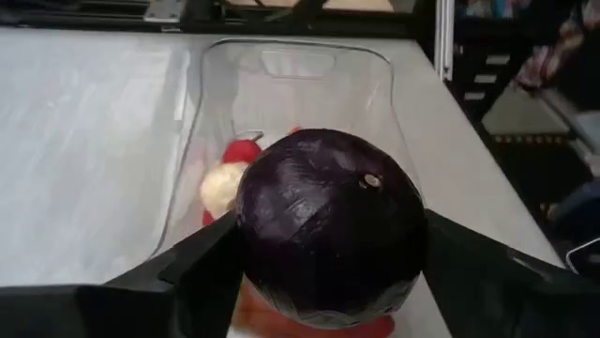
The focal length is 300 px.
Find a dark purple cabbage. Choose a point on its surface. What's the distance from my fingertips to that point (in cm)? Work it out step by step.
Where the fingertips would meet: pixel (331, 225), depth ≈ 11.0 cm
Dark purple cabbage: pixel (330, 223), depth ≈ 8.0 cm
Ahead = object depth - fingertip depth = 8.0 - 11.0 = -3.0 cm
Right of the fingertips ≈ -0.3 cm
Down from the fingertips ≈ -0.5 cm
Straight-line distance = √(ahead² + right² + down²) = √((-3.0)² + (-0.3)² + (-0.5)²) = 3.1 cm
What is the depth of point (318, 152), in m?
0.090
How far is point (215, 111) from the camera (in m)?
0.362
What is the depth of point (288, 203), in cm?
8.3
